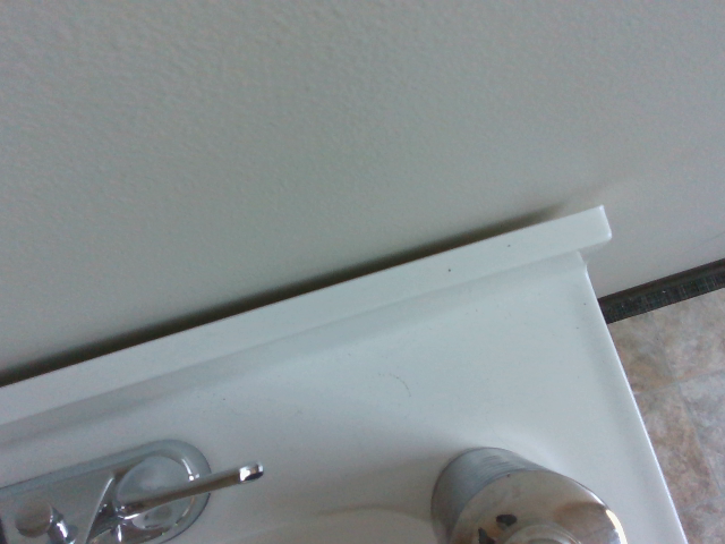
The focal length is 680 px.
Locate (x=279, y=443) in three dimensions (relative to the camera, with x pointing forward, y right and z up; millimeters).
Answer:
(403, -50, -104)

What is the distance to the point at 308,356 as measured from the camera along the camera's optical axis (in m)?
0.404

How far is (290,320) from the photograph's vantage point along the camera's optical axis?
359 millimetres

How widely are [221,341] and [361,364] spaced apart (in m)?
0.091

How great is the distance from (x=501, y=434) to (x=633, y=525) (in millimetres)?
90

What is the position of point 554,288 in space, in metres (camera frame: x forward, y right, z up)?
(0.413, 0.114, -0.014)

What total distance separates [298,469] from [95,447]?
0.388 ft

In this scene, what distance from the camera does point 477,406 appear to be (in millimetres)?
404

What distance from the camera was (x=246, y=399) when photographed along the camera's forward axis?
405 mm

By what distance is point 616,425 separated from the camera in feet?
1.319

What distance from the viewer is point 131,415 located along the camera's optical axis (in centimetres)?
40.2

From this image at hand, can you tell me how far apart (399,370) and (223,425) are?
108mm

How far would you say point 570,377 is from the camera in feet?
1.332

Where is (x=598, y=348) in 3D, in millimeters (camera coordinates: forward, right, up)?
(407, 138, -49)

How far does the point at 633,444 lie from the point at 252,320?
23.1cm

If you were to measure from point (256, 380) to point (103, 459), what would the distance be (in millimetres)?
96

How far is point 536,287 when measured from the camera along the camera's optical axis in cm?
41.2

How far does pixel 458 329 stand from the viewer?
410mm
